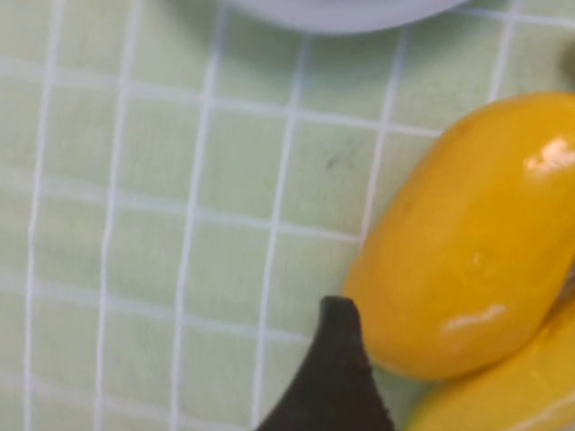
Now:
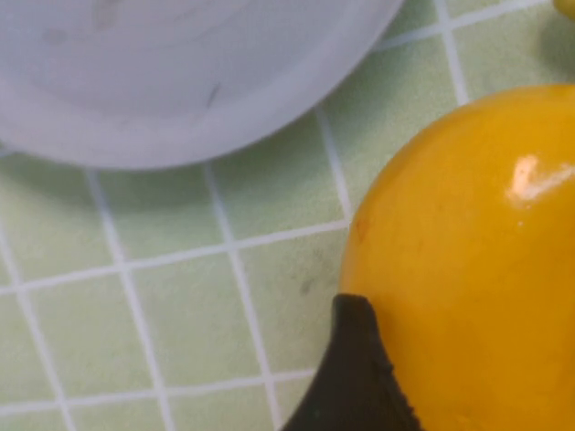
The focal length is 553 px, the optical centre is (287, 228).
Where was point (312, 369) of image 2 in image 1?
[310, 227]
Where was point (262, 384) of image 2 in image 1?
[268, 229]
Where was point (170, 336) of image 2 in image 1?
[217, 164]
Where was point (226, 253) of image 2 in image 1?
[286, 117]
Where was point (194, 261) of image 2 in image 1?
[260, 115]
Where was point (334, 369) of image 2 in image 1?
on the gripper
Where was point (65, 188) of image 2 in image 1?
[190, 23]
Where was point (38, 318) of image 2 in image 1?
[125, 112]
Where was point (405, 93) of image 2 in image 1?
[464, 51]
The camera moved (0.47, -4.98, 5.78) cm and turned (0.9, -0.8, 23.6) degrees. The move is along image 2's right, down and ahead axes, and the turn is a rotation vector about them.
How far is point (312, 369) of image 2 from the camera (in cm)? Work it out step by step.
Match in image 1: (310, 227)
Lens distortion: small
Without the rotation = (310, 227) rotated by (-0.9, 0.8, -23.6) degrees = (317, 225)
Disparity in y = 225 - 369 = -144 px
Pixels from centre = 225 - 228 = -3 px
Depth = (focal length * move down - pixels from centre * move ahead) / disparity = (553 * (-4.98) - (-3) * 5.78) / (-144) = (-2753.94 - (-17.34)) / (-144) = -2736.6 / (-144) = 19.0 cm
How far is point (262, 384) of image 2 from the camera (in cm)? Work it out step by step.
Match in image 1: (268, 229)
Lens distortion: small
Without the rotation = (268, 229) rotated by (-0.9, 0.8, -23.6) degrees = (279, 243)
Disparity in y = 243 - 384 = -141 px
Pixels from centre = 243 - 228 = 15 px
Depth = (focal length * move down - pixels from centre * move ahead) / disparity = (553 * (-4.98) - 15 * 5.78) / (-141) = (-2753.94 - 86.7) / (-141) = -2840.64 / (-141) = 20.1 cm
